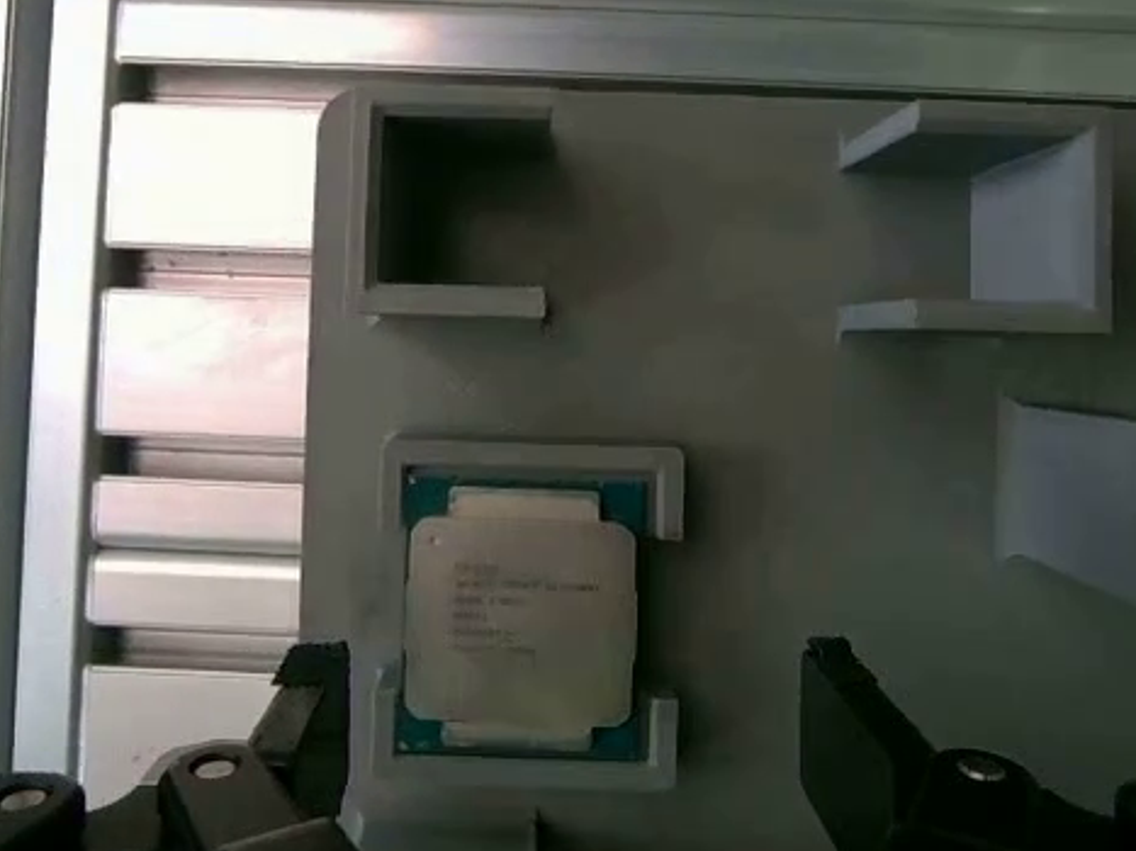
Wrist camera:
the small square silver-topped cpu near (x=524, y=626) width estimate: 4.3 centimetres
